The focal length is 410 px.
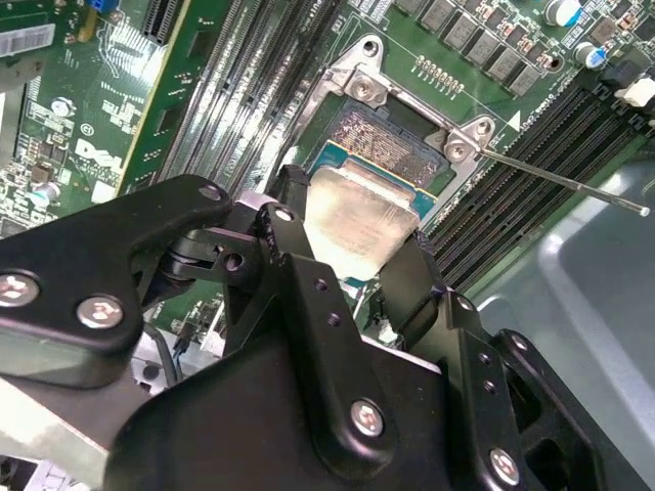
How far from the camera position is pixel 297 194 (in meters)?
0.13

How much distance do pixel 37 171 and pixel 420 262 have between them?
16.7 centimetres

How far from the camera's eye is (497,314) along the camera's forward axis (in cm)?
20.2

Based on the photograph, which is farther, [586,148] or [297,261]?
[586,148]

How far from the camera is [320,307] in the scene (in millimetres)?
79

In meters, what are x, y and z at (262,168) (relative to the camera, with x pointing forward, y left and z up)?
(0.175, 0.027, 0.033)

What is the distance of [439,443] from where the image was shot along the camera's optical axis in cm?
7.3

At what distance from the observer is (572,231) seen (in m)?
0.19

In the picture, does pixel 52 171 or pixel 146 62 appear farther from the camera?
pixel 52 171

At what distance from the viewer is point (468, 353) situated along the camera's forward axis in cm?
9.2

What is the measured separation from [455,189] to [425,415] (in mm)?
122

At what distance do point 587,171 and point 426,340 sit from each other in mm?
117

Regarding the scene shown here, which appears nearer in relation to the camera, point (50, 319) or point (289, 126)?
point (50, 319)

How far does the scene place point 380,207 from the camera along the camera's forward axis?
0.464 ft

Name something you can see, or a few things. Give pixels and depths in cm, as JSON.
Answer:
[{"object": "cpu", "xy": [358, 215], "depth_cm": 14.4}]

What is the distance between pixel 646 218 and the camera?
0.523 ft

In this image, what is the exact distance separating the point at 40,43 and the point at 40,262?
0.306 feet

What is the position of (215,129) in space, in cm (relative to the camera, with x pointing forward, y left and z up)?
(16.5, 4.5, 4.6)
